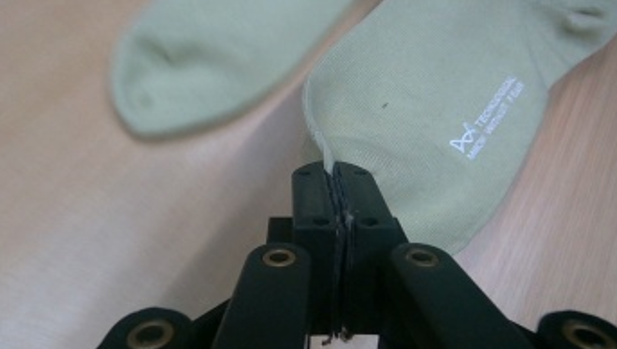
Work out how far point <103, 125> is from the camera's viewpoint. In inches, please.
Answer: 6.2
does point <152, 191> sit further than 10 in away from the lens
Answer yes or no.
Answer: no
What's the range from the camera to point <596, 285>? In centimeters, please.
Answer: 15.5
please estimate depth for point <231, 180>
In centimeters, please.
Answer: 15.4
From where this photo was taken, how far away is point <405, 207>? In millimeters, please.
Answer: 141
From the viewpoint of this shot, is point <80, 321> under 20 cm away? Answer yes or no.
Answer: yes
